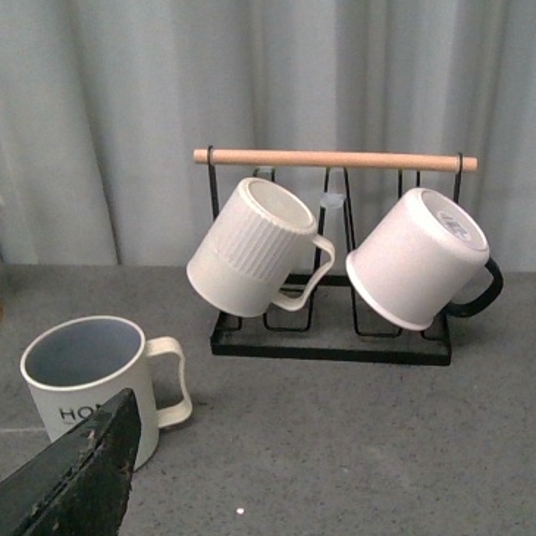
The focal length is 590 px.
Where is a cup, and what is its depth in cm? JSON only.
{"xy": [82, 360], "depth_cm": 44.2}
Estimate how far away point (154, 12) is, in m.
0.560
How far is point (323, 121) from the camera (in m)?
0.607
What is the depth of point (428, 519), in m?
0.401
